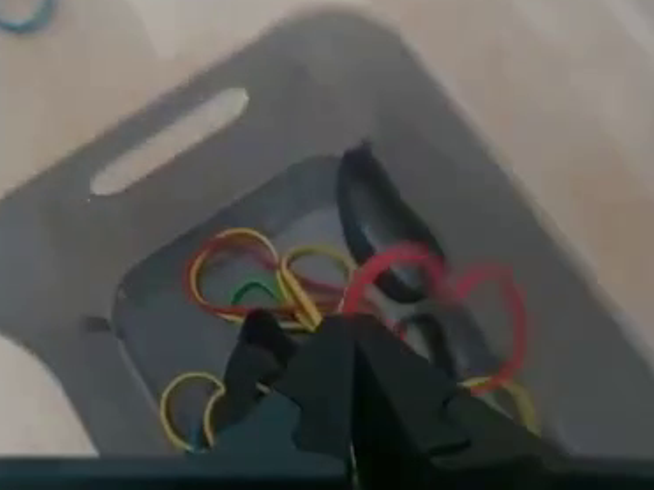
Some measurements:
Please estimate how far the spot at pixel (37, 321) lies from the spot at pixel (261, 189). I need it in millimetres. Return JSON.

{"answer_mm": 101}

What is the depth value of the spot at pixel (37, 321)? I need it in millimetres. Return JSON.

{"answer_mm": 167}

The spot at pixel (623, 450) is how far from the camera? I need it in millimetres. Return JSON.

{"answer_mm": 214}

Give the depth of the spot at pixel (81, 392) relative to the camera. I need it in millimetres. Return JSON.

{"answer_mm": 214}

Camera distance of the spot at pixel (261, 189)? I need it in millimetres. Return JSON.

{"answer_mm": 234}

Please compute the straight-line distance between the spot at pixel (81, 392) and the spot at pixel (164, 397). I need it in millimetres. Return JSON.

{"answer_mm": 34}

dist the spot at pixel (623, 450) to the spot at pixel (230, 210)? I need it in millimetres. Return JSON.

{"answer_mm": 173}

